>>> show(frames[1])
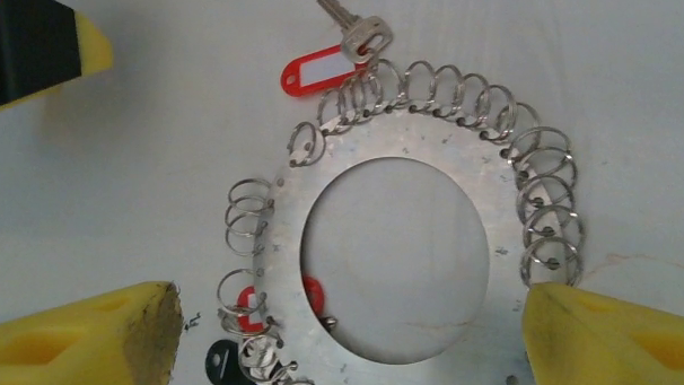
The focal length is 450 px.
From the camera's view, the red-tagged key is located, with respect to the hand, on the left.
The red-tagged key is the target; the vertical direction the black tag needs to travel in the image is up.
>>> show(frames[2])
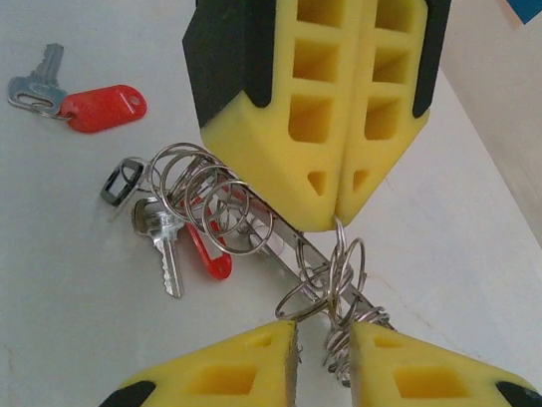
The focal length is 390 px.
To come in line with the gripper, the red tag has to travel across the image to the right.
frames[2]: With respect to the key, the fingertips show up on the right side of the frame.
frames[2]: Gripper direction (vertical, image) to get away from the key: down.
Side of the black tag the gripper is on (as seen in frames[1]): right
